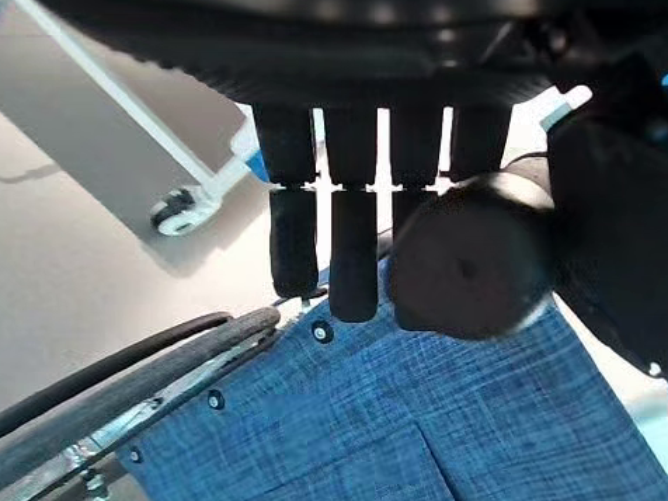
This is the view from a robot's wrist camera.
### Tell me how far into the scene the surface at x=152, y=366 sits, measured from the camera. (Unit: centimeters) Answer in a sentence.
Relative to the camera, the surface at x=152, y=366 sits at a depth of 21.1 cm.

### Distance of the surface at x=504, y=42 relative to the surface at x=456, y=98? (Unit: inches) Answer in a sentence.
The vector from the surface at x=456, y=98 to the surface at x=504, y=42 has a length of 0.8 in.

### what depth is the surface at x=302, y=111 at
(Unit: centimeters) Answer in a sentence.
In camera coordinates, the surface at x=302, y=111 has a depth of 10.9 cm.

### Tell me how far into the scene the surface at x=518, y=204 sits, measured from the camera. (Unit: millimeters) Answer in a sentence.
Looking through the camera, the surface at x=518, y=204 is about 65 mm away.

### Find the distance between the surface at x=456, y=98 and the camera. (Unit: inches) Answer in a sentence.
From where the picture was taken, the surface at x=456, y=98 is about 2.9 in away.

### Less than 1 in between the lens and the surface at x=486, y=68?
Nope.

